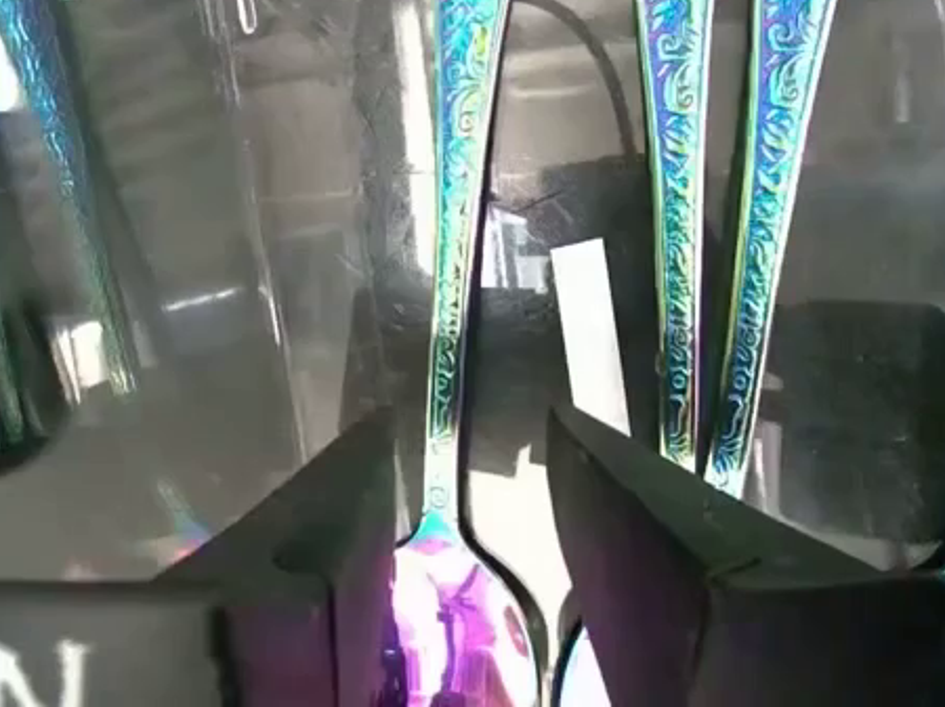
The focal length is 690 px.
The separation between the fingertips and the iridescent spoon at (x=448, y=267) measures 1.3 inches.
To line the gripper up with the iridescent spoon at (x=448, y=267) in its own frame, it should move 0.2 inches to the left and 0.8 inches up.
